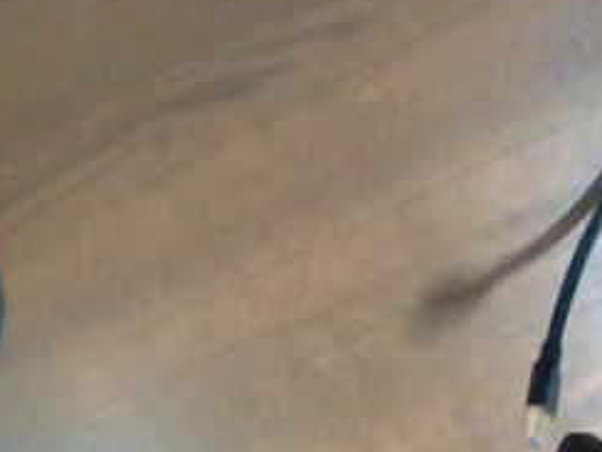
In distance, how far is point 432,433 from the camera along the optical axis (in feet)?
1.263

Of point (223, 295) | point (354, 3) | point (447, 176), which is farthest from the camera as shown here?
point (223, 295)

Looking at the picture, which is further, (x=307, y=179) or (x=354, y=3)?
(x=307, y=179)

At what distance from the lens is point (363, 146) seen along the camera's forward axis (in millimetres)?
340

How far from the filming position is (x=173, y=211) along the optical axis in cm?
35.7

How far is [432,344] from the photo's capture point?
369 mm

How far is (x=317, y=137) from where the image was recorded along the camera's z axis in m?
0.340

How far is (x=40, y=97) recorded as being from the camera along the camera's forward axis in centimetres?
34.3

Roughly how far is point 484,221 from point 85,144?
0.577 ft

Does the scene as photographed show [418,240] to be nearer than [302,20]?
No

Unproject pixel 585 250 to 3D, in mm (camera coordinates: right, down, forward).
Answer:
(116, 10, 347)

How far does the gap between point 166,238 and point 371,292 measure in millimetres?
95

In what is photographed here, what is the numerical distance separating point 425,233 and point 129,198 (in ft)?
0.430

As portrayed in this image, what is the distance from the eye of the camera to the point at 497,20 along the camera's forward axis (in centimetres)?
31.8

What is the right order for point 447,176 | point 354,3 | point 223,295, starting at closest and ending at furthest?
point 354,3 < point 447,176 < point 223,295

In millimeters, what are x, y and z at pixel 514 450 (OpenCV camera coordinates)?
(96, 102, 384)

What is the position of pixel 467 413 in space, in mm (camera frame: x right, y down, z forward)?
(74, 85, 380)

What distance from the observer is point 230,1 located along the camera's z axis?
323 millimetres

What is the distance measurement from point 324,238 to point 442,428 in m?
0.107

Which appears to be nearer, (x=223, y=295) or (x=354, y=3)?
(x=354, y=3)

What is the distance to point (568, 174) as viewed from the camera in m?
0.337

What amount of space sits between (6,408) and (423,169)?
9.55 inches

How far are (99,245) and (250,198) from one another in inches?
2.97
